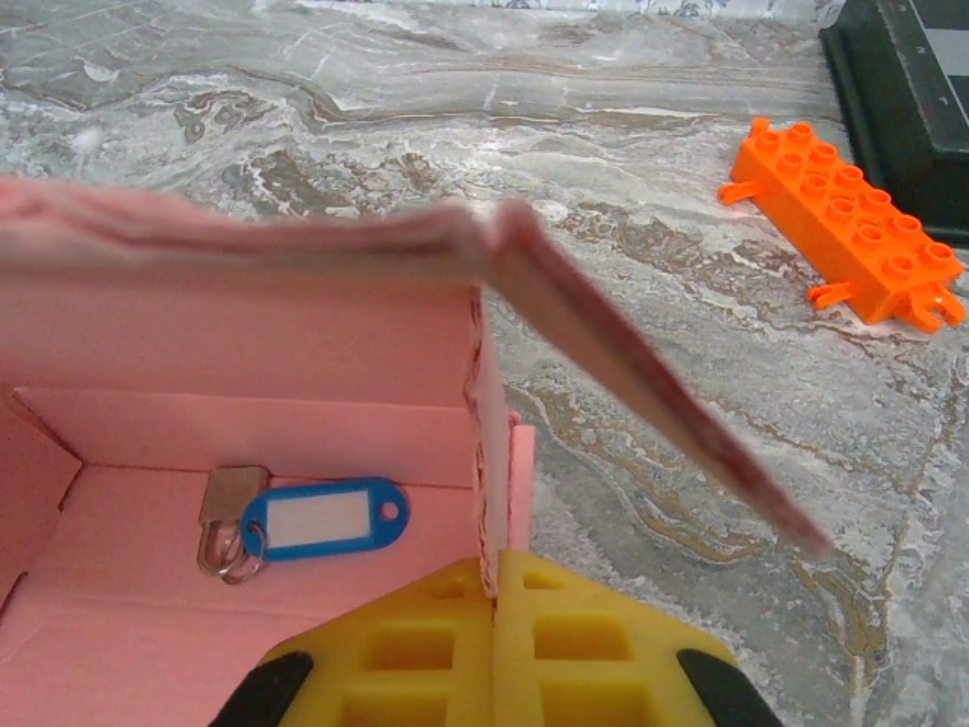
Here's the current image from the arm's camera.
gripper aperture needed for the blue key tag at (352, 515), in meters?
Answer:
roughly 0.020 meters
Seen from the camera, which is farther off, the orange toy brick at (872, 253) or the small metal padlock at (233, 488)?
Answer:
the orange toy brick
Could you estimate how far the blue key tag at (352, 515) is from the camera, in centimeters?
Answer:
roughly 16.3 centimeters
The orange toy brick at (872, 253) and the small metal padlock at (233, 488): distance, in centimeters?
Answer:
roughly 23.3 centimeters
